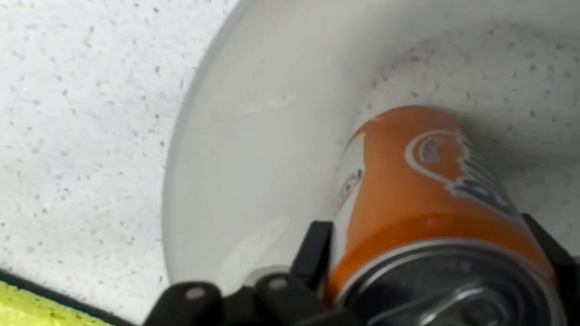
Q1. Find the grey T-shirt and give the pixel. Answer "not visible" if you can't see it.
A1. not visible

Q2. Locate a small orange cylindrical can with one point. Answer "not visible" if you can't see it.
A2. (430, 188)

